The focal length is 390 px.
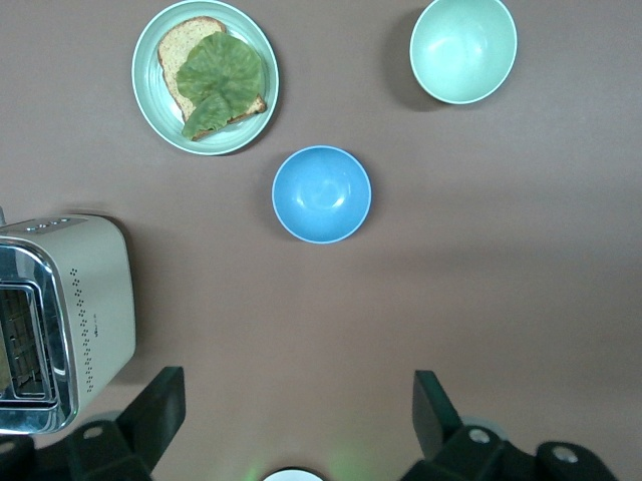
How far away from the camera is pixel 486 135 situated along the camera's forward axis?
56.7 cm

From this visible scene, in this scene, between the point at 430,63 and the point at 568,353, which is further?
the point at 568,353

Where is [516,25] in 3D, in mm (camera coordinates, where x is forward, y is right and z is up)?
(534, 266, 304)

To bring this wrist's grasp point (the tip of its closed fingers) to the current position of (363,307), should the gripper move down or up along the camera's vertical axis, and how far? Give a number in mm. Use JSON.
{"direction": "down", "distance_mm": 38}

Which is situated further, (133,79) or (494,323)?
(494,323)

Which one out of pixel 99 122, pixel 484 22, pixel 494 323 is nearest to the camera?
pixel 484 22

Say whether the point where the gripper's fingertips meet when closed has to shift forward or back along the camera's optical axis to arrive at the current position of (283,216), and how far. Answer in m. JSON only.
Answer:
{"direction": "forward", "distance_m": 0.385}

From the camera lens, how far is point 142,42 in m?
0.52

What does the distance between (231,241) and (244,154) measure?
133mm

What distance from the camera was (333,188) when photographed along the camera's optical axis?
572 millimetres

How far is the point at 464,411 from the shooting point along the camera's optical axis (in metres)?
0.67

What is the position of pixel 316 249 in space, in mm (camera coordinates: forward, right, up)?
(607, -12, -6)

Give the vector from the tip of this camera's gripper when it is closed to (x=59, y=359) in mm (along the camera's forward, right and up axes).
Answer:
(292, -303, -73)

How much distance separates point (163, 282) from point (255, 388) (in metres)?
0.24

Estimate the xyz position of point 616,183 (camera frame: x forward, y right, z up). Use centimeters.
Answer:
(58.3, 44.2, 9.2)

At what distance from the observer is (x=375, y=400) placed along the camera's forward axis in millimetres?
667

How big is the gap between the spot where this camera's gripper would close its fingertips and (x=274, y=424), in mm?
578

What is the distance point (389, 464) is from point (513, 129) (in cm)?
60.2

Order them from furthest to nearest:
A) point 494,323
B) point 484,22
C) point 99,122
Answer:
point 494,323 → point 99,122 → point 484,22

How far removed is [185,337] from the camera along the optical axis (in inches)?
25.22

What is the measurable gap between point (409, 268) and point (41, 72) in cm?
60.7

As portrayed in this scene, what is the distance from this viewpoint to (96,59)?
21.34 inches

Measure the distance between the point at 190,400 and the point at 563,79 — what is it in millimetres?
773

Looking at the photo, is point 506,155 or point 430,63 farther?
point 506,155

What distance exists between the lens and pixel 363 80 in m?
0.55

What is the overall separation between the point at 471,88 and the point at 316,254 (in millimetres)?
322

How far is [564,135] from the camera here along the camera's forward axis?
0.57 metres
